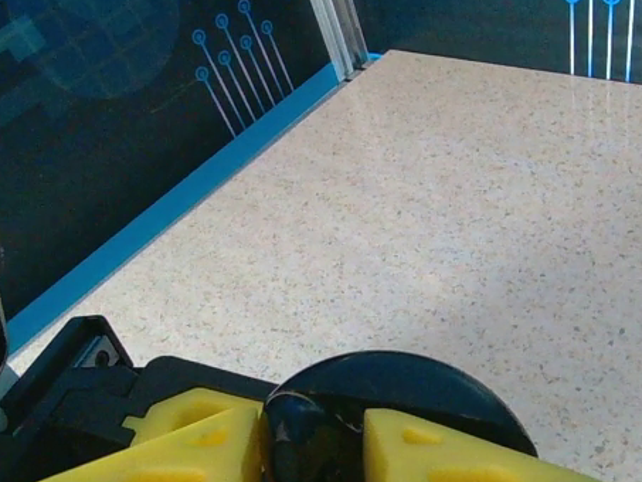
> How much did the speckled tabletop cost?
I can't tell from the photo.
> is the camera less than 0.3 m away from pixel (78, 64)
nope
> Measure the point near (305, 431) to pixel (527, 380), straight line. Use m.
0.315
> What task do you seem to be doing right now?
My gripper is over a mostly bare surface, but the exact task isn't clear from this photo.
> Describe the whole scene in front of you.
I see a pale, speckled surface that is mostly bare, bordered by dark panels with blue and white line patterns and a blue strip along the left. At the bottom are my yellow gripper fingers, with a dark rounded shape and other black parts around them.
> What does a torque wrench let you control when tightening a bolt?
How much torque is applied
